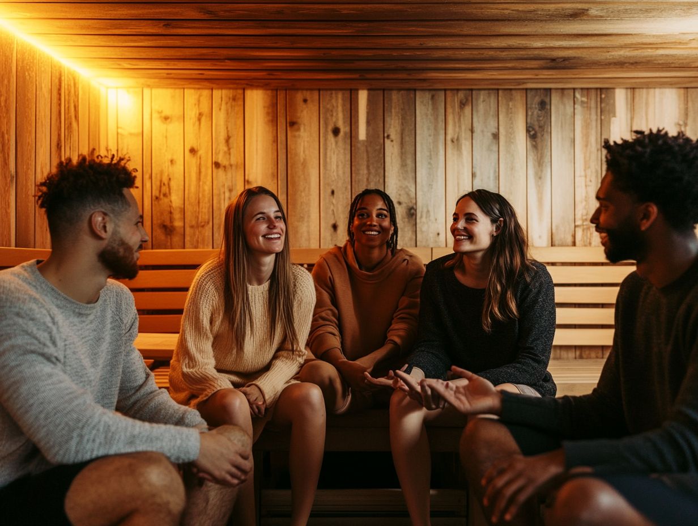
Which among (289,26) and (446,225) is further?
(446,225)

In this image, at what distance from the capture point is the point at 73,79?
3.06 m

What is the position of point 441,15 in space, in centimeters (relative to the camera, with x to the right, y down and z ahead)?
(39, -104, 237)

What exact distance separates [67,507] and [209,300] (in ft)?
3.14

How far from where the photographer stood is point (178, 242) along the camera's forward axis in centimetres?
344

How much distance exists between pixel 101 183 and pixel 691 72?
3153 millimetres

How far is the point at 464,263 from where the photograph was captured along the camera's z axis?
2.29 m

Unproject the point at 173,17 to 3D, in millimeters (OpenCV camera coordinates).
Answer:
(-738, -1028, 2371)

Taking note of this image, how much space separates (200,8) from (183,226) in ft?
4.75

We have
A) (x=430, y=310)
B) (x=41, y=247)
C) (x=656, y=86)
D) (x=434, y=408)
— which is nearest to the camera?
(x=434, y=408)

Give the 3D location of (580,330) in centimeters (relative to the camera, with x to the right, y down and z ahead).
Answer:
(133, 39, 326)

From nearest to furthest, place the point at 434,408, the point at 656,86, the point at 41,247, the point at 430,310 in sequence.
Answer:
the point at 434,408
the point at 430,310
the point at 41,247
the point at 656,86

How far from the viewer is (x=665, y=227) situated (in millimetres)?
1298

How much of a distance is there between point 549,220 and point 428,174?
0.78 m

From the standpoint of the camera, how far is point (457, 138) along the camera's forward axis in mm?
3396

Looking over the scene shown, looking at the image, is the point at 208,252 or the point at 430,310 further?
the point at 208,252

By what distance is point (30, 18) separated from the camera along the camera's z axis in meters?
2.40

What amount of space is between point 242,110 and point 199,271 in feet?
5.25

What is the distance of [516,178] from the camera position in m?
3.42

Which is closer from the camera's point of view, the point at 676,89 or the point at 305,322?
the point at 305,322

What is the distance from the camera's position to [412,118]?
3.39 m

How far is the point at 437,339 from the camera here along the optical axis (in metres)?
2.19

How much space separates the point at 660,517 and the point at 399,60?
2.45m
